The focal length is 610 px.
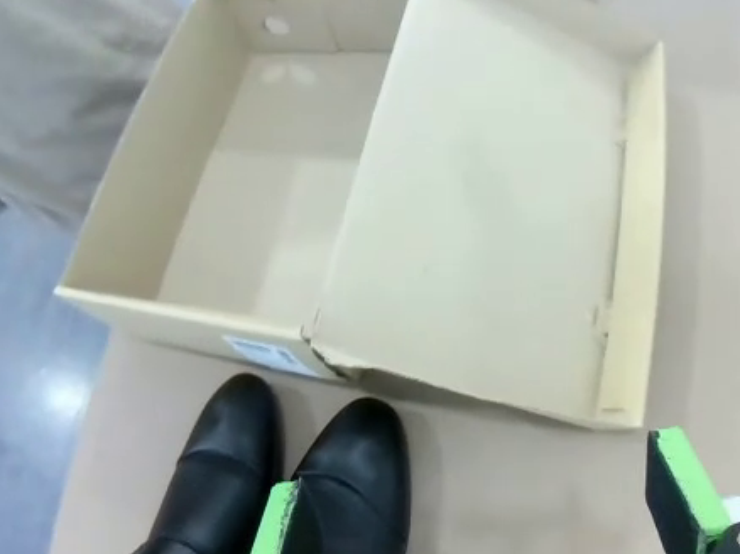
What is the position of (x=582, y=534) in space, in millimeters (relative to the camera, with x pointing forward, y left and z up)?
(380, -147, -177)

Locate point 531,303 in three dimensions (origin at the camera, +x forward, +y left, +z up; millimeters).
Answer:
(405, -109, -17)

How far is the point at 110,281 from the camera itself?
47.2 cm

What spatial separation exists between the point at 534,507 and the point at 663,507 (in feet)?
1.02

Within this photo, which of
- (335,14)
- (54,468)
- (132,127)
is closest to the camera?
(132,127)

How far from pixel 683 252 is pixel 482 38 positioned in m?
0.23

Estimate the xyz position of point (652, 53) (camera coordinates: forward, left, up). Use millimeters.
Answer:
(480, -248, 201)

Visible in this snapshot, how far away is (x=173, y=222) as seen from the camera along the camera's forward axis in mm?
540

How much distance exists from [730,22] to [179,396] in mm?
634

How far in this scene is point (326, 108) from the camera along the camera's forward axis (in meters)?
0.57

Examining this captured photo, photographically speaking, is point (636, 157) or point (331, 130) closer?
point (636, 157)

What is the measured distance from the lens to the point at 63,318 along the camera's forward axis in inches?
67.43

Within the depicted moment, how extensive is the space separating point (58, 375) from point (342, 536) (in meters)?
1.56

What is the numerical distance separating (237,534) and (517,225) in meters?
0.28

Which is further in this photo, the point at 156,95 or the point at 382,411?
the point at 156,95

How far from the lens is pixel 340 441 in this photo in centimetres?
40.9

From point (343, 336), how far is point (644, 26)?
435 mm

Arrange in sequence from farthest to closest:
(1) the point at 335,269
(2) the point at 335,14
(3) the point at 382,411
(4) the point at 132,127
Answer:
(2) the point at 335,14
(4) the point at 132,127
(3) the point at 382,411
(1) the point at 335,269

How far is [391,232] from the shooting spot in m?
0.39

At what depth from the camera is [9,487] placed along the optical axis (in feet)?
5.09

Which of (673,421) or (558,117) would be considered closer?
(673,421)

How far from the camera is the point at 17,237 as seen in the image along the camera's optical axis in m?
1.91

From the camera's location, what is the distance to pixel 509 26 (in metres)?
0.47
